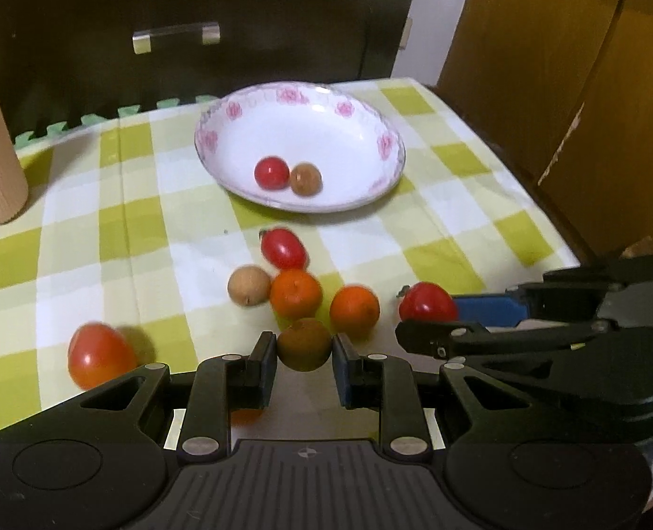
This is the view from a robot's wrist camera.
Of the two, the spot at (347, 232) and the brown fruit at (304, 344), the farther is the spot at (347, 232).
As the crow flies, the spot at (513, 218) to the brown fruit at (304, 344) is 283 mm.
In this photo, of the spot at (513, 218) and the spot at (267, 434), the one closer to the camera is the spot at (267, 434).
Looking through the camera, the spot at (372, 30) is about 359 mm away.
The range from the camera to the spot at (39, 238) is 217 mm.
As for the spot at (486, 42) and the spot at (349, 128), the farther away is the spot at (486, 42).
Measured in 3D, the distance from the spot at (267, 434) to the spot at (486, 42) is 950 mm.
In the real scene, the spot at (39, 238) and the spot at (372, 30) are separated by 418 mm, point to point.
